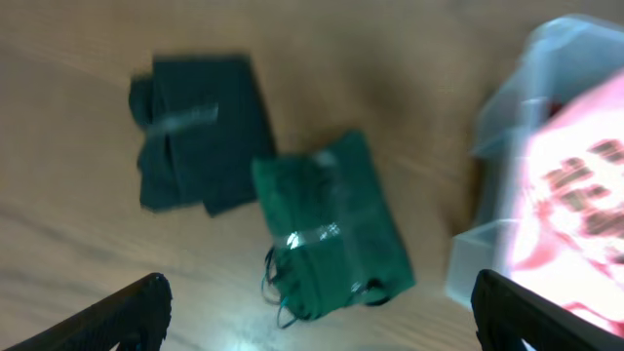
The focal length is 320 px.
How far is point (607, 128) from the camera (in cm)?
24.9
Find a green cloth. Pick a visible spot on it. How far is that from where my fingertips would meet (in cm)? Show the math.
Where the fingertips would meet: pixel (310, 288), depth ≈ 9.5 cm
Green cloth: pixel (343, 267), depth ≈ 30.4 cm
Ahead = object depth - fingertip depth = 30.4 - 9.5 = 20.9 cm
Right of the fingertips ≈ 2.9 cm
Down from the fingertips ≈ 5.4 cm
Total distance = sqrt(ahead^2 + right^2 + down^2) = sqrt(20.9^2 + 2.9^2 + 5.4^2) = 21.8 cm
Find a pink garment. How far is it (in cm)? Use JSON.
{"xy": [566, 259], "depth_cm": 22.7}
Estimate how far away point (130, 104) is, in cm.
35.2
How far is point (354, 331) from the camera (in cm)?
33.2
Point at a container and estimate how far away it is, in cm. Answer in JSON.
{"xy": [572, 58], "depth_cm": 28.8}
